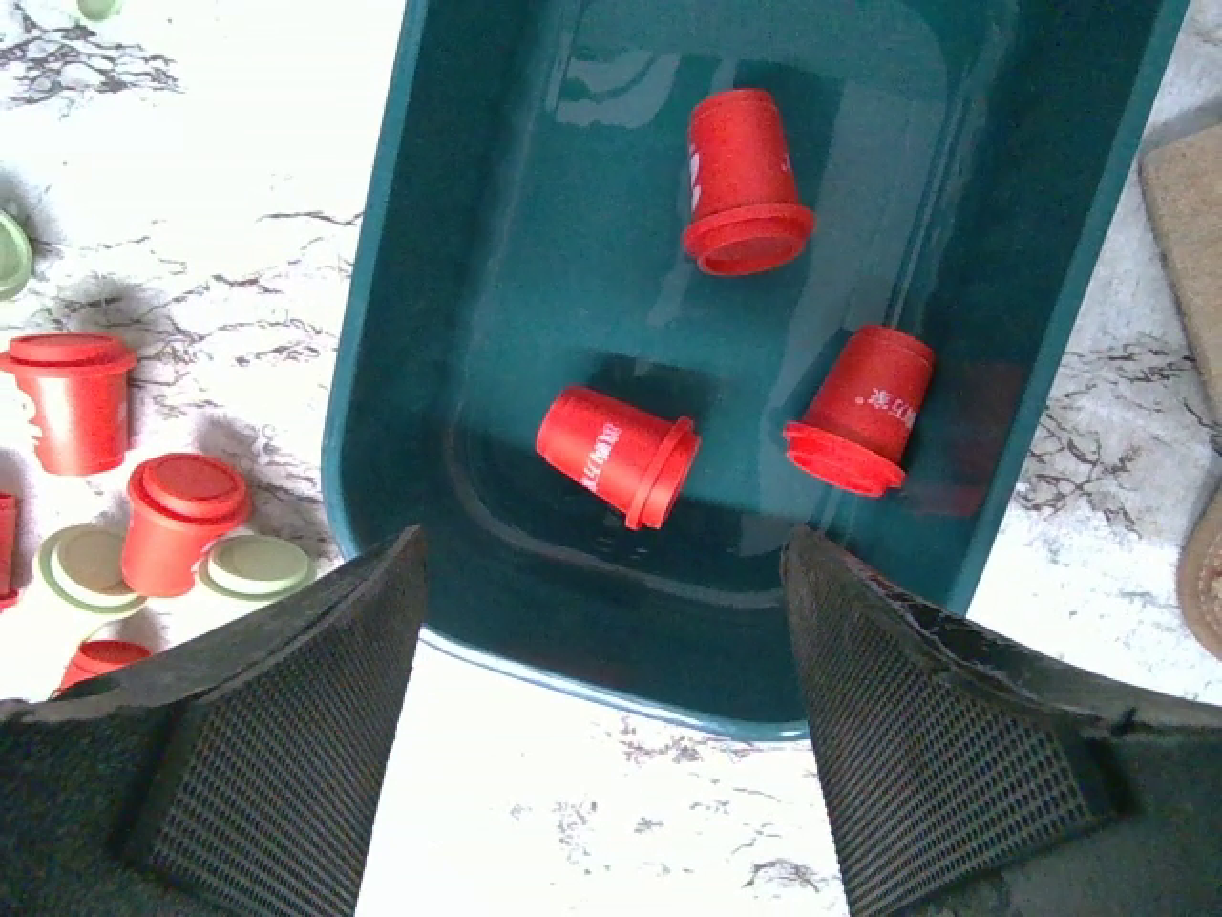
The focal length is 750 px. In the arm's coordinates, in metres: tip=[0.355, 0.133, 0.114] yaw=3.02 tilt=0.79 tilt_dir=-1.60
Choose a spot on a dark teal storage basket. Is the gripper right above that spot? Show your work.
Dark teal storage basket: pixel (965, 132)
Spot straight below the gripper: (618, 502)
Offset right in the picture ~ 0.101 m
Offset up in the picture ~ 0.108 m
Picture right, in the arm's axes = (cos(yaw), sin(yaw)) = (cos(3.02), sin(3.02)) = (-0.993, 0.121)
Picture up, in the arm's axes = (-sin(yaw), cos(yaw)) = (-0.121, -0.993)
Move = offset right * picture right + offset up * picture up = 0.101 * (-0.993, 0.121) + 0.108 * (-0.121, -0.993) = (-0.113, -0.095) m
New position = tip + move = (0.355, 0.133) + (-0.113, -0.095) = (0.242, 0.038) m
Distance to move = sqrt((-0.113)**2 + (-0.095)**2) = 0.148 m
Lined up (within 0.02 m)? 0.148 >= 0.02, so no
